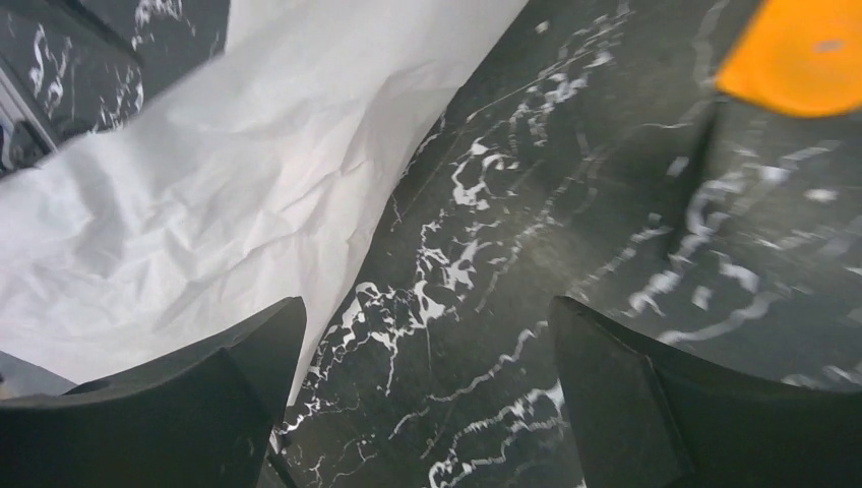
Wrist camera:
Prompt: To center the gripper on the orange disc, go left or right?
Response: right

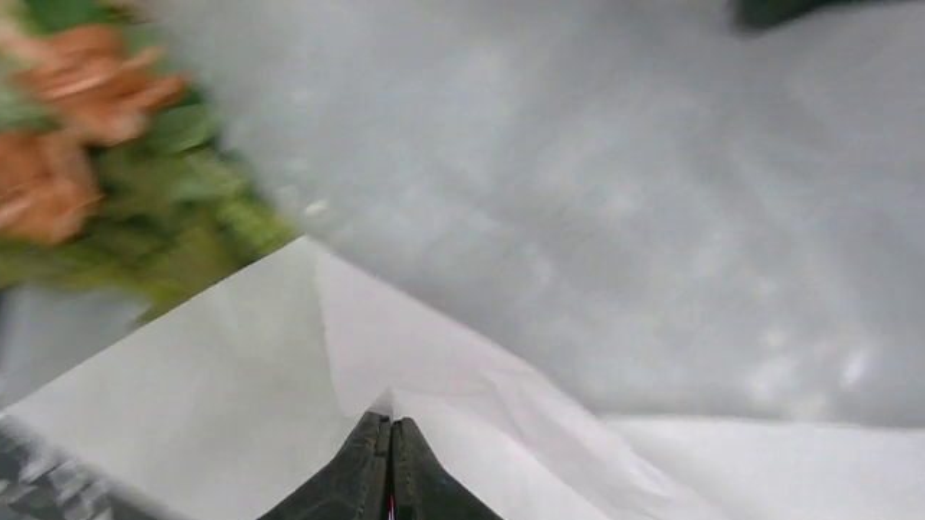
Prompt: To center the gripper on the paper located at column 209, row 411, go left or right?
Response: left

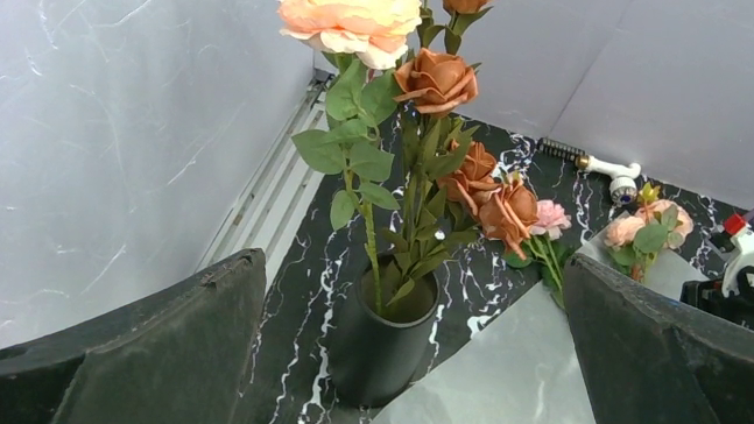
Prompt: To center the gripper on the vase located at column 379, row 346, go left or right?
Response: left

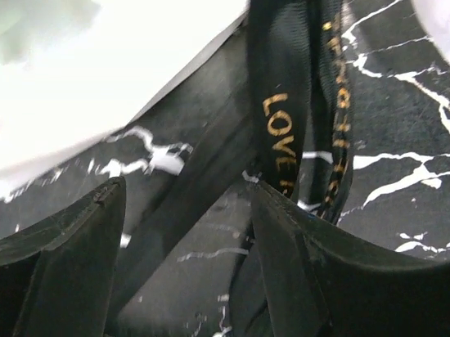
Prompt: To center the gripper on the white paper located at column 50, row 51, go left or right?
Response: left

